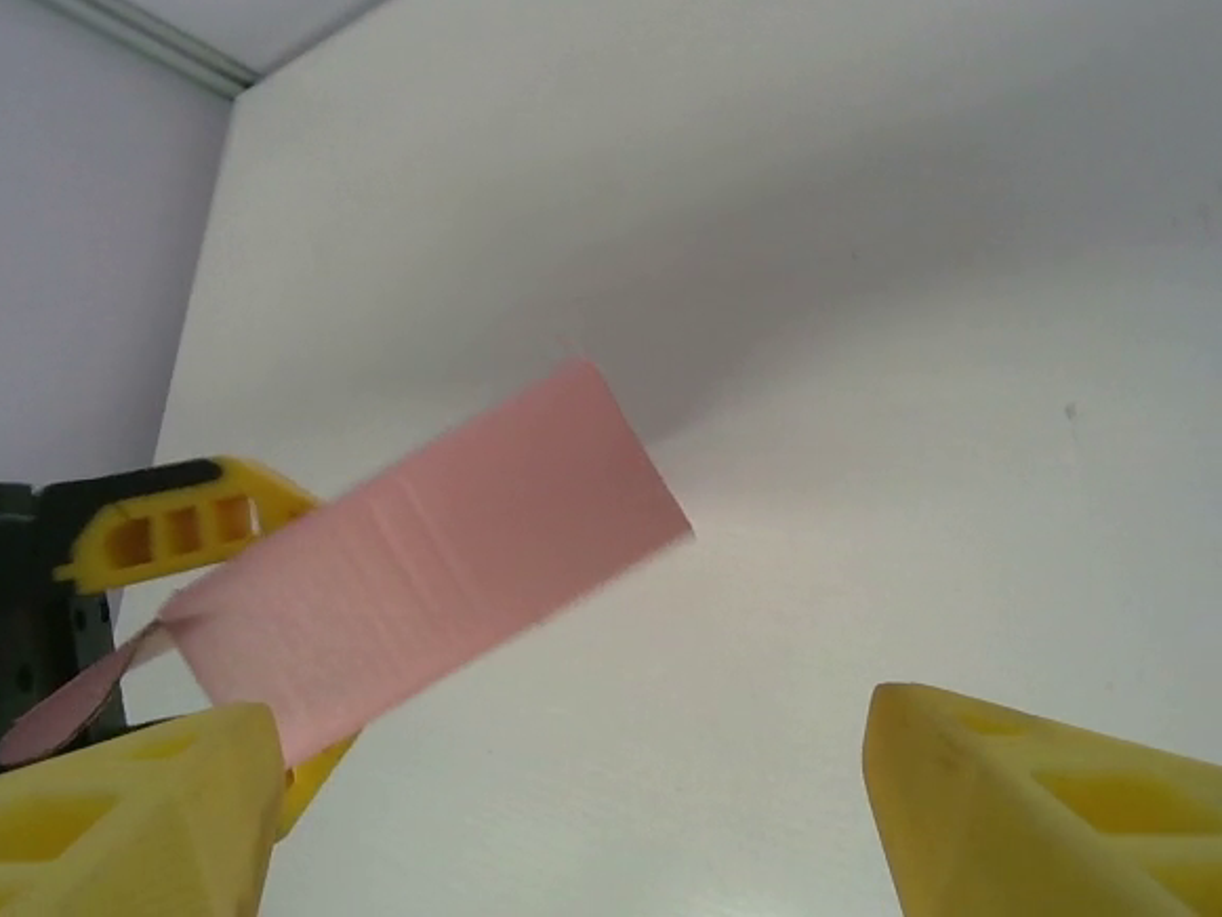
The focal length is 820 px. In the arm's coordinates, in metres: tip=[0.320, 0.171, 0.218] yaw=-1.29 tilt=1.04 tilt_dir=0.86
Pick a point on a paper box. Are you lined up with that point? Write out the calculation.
Paper box: pixel (444, 560)
Where the gripper would land, going straight down: (1051, 710)
Error right in the picture ≈ -0.061 m
Error up in the picture ≈ 0.030 m
Picture right, in the arm's axes = (cos(yaw), sin(yaw)) = (cos(-1.29), sin(-1.29)) = (0.277, -0.961)
Picture up, in the arm's axes = (-sin(yaw), cos(yaw)) = (0.961, 0.277)
Move = error right × picture right + error up × picture up = -0.061 × (0.277, -0.961) + 0.030 × (0.961, 0.277) = (0.012, 0.067) m
Target = tip + move = (0.320, 0.171) + (0.012, 0.067) = (0.332, 0.238) m
Distance to move = √(0.012² + 0.067²) = 0.068 m
Lined up (within 0.02 m)? 0.068 ≥ 0.02, so no
